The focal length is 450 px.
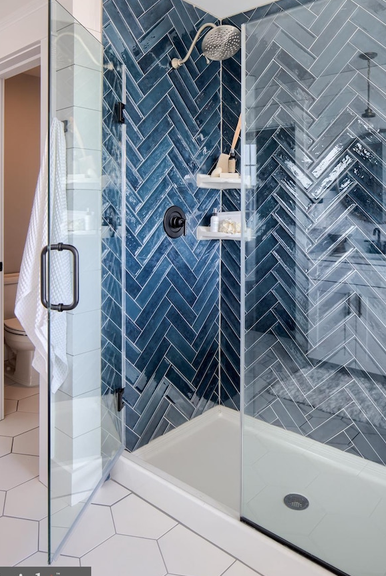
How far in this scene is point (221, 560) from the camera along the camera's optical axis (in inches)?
72.9

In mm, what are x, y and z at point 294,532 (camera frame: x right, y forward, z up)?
(386, 1739, -933)

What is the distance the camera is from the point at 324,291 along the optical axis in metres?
1.80

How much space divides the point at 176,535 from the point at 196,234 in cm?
168

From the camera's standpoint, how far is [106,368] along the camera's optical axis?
226 cm

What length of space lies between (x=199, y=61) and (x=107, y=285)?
155 cm

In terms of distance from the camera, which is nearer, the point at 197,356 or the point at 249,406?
the point at 249,406

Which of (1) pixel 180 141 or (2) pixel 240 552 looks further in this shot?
(1) pixel 180 141

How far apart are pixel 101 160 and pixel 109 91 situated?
13.8 inches

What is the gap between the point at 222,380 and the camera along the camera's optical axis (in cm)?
315

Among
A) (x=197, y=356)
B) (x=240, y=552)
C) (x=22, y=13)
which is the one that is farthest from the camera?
(x=197, y=356)

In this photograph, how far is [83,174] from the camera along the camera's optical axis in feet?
6.32

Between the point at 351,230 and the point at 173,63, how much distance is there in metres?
1.53

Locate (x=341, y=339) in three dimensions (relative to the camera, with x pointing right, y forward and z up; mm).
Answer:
(586, 1782, -203)

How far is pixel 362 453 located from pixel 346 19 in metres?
1.63

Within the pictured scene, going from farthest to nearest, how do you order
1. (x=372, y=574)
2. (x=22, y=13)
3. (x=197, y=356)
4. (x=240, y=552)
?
1. (x=197, y=356)
2. (x=22, y=13)
3. (x=240, y=552)
4. (x=372, y=574)

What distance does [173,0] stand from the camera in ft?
8.42

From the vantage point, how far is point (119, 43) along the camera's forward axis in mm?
2291

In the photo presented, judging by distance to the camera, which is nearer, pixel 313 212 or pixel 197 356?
pixel 313 212

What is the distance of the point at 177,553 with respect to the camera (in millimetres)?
1894

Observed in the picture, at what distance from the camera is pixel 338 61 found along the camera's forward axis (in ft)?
5.47

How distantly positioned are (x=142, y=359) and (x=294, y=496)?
111cm

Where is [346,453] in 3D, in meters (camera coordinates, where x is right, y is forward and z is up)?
(0.62, 1.81, -0.66)
